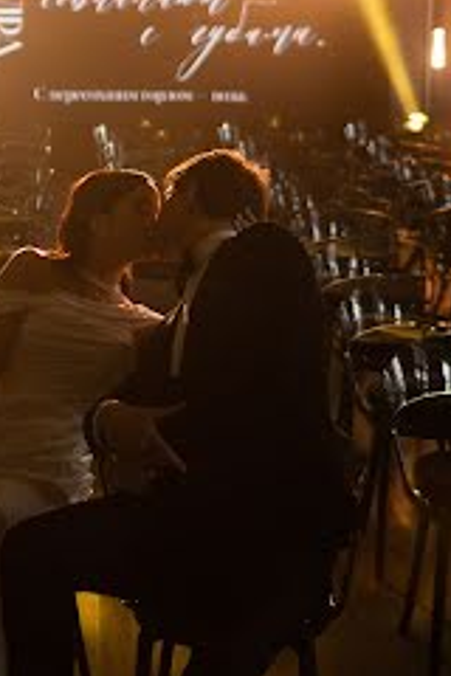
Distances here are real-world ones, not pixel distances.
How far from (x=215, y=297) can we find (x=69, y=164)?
1160 centimetres

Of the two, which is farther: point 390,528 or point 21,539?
point 390,528

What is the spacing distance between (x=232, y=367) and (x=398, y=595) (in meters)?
2.04

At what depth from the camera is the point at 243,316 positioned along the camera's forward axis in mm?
3297

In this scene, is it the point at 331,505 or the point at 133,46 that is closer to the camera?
the point at 331,505

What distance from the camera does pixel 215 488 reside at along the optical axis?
3356 mm

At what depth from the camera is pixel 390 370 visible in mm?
4859

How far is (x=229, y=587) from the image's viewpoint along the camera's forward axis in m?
3.40

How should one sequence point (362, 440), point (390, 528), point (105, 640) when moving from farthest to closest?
point (362, 440)
point (390, 528)
point (105, 640)

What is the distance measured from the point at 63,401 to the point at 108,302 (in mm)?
235

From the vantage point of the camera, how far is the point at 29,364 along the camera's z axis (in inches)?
146

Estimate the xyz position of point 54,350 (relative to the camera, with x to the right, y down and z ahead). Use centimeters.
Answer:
(-35, 3, 371)

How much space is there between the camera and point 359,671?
182 inches

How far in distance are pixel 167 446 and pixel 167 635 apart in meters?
0.35

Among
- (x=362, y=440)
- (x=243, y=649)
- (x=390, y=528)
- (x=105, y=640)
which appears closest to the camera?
(x=243, y=649)

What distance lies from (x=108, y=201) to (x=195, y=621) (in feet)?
2.93

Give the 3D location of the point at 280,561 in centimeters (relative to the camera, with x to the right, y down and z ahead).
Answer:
(10, 41, 340)

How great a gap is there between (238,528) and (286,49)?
474 inches

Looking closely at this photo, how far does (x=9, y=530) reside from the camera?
11.5ft

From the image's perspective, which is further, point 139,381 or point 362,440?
point 362,440

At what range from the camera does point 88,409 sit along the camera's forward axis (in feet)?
12.3

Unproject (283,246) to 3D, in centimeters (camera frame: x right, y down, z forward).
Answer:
(11, -17, 333)

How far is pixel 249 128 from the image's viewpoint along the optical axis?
1464 centimetres
